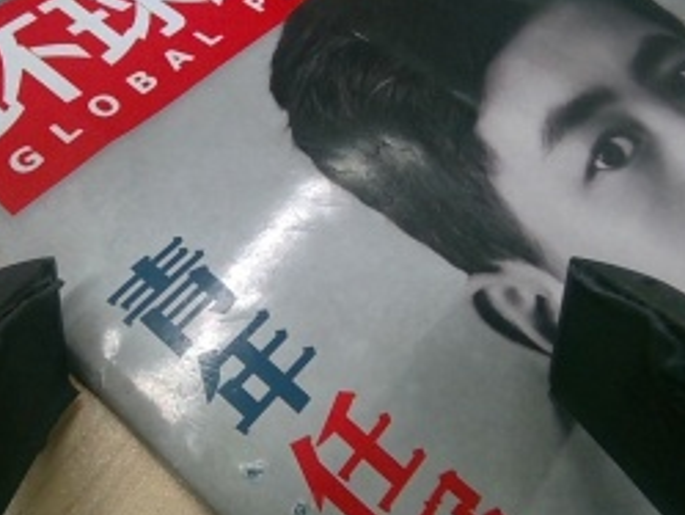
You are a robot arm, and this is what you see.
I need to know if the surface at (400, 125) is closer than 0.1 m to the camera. No.
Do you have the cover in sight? Yes.
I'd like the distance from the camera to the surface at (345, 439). ~0.094 m.
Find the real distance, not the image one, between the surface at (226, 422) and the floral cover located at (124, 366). I can't tell, because I don't see any floral cover.
